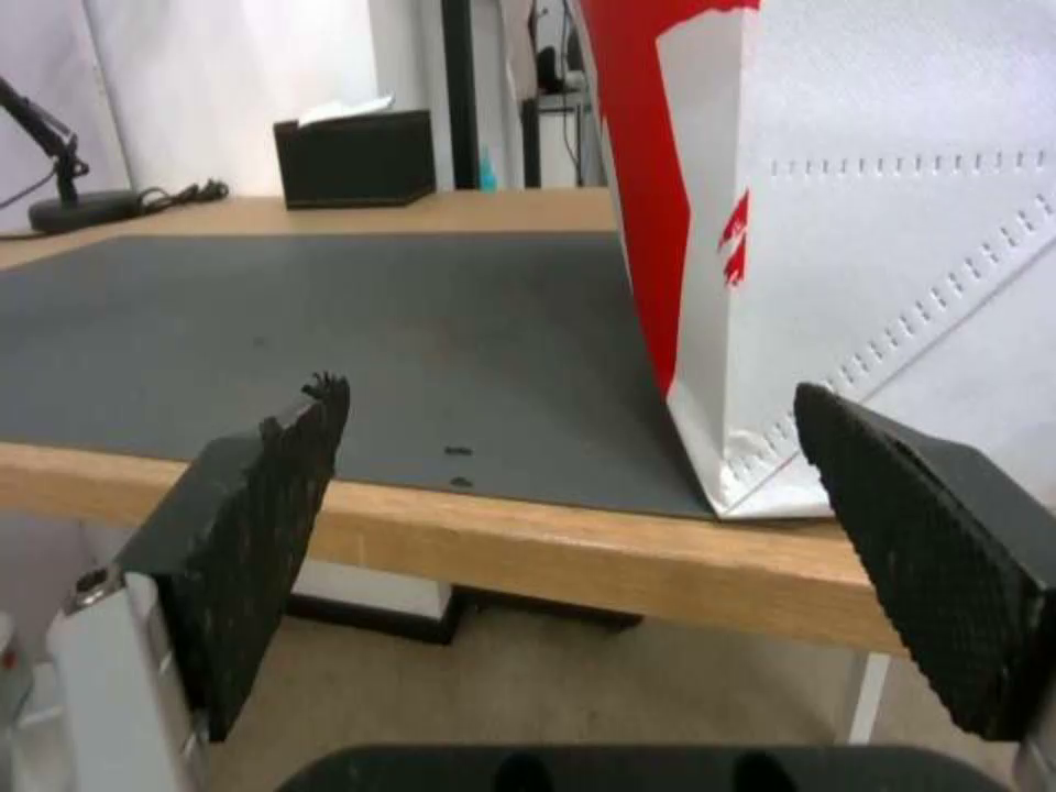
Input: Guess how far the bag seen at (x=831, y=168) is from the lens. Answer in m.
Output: Roughly 0.187 m
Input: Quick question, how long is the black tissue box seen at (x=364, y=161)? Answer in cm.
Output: Roughly 22.9 cm
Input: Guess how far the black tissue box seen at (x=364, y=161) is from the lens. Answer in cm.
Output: Roughly 77.6 cm
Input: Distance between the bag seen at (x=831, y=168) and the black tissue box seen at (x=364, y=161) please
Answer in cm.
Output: Roughly 71.1 cm
